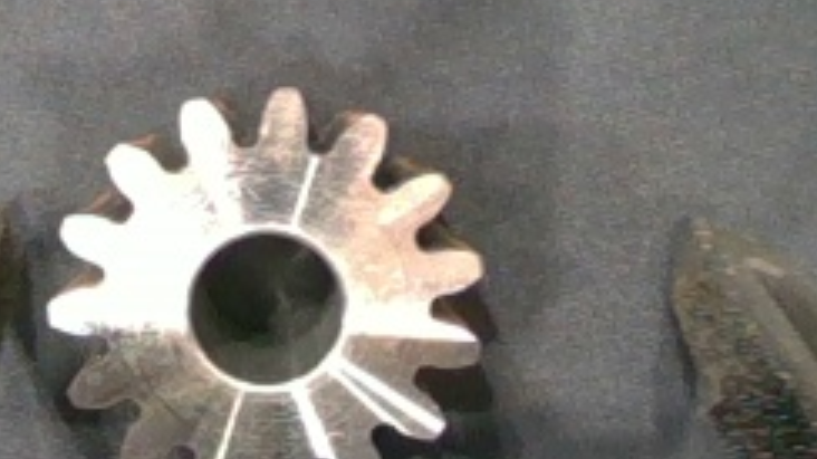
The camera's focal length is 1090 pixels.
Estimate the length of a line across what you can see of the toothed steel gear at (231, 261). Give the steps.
Actual size ~ 3.6 cm
Endpoints: (129, 145), (377, 426)
Size in the image = sqrt((377 - 129)**2 + (426 - 145)**2) = 375 px
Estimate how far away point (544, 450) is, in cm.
13.4
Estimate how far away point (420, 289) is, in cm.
10.5
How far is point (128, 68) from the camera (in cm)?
12.6
